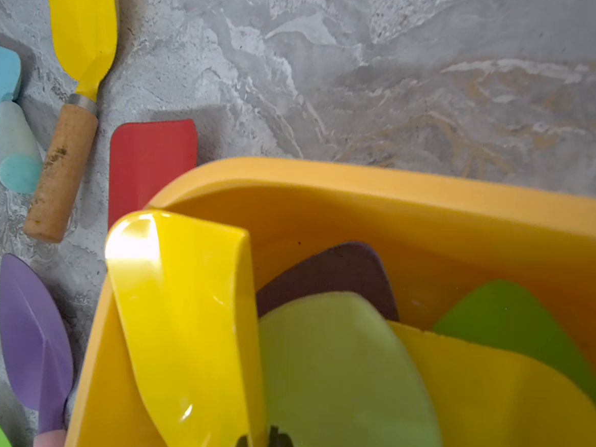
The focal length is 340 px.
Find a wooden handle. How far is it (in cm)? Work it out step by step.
Position in the image: (63, 169)
Endpoints: (40, 239), (83, 108)
Span in the image = √((83 − 40)² + (239 − 108)²) = 138 px
True span ≈ 8.1 cm
Distance = focal length × true span ÷ span in the image = 340 × 8.1 ÷ 138 = 20.0 cm
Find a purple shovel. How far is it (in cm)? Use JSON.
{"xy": [36, 352], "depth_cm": 23.2}
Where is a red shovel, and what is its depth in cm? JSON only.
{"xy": [151, 148], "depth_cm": 17.7}
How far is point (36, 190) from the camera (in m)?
0.204
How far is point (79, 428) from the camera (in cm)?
10.8
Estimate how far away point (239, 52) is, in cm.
17.6
